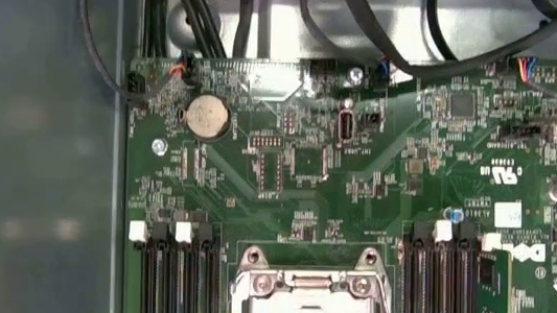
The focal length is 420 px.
**Question:** gripper aperture needed for the coin-cell battery?
**Answer:** 22 mm

**Question:** What's the distance from my viewpoint to the motherboard?
**Answer:** 202 mm

